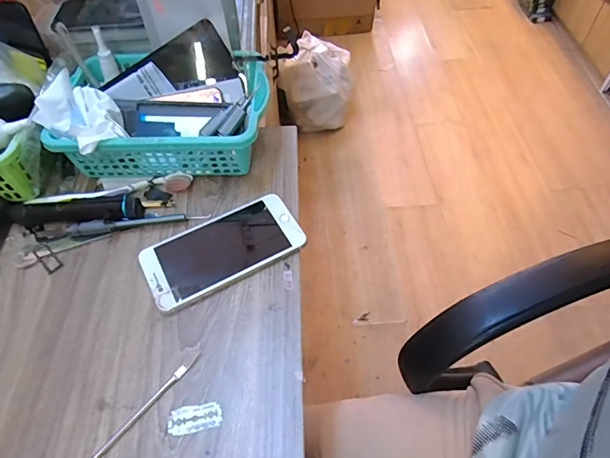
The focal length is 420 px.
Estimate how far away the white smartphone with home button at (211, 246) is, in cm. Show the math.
Opposite edges: (147, 286), (297, 220)
Physical size parallel to the image plane ≈ 16.4 cm
Size in the image = √((297 - 147)² + (286 - 220)²) = 164 px
Depth = focal length × physical size / size in the image = 420 × 16.4 / 164 = 42.0 cm
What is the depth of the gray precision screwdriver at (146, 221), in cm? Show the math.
Opposite edges: (66, 230), (210, 216)
Physical size parallel to the image plane ≈ 15.1 cm
Size in the image = √((210 - 66)² + (230 - 216)²) = 145 px
Depth = focal length × physical size / size in the image = 420 × 15.1 / 145 = 43.7 cm
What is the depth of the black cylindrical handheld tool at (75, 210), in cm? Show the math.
Opposite edges: (7, 217), (143, 206)
Physical size parallel to the image plane ≈ 14.2 cm
Size in the image = √((143 - 7)² + (217 - 206)²) = 136 px
Depth = focal length × physical size / size in the image = 420 × 14.2 / 136 = 43.9 cm
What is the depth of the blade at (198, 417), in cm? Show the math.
Opposite edges: (167, 424), (222, 413)
Physical size parallel to the image plane ≈ 4.5 cm
Size in the image = √((222 - 167)² + (424 - 413)²) = 56 px
Depth = focal length × physical size / size in the image = 420 × 4.5 / 56 = 33.8 cm
